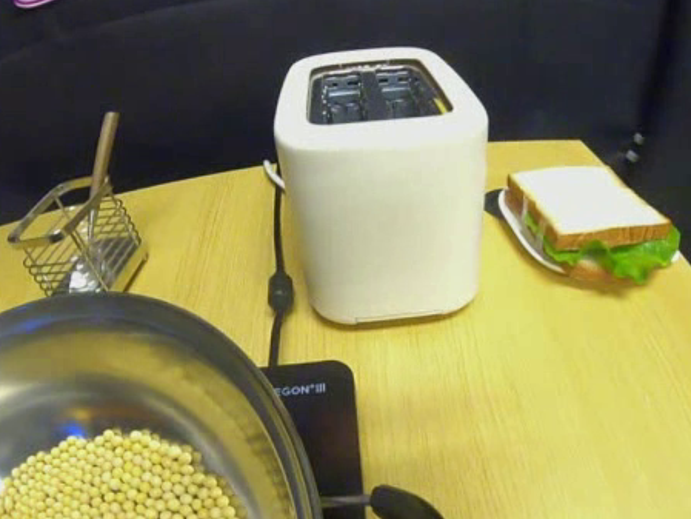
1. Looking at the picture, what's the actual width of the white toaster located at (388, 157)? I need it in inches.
approx. 4.5 inches
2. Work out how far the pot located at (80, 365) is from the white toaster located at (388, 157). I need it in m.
approx. 0.208 meters
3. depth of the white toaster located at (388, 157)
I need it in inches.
approx. 9.7 inches
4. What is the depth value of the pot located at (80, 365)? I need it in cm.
approx. 23.2 centimeters
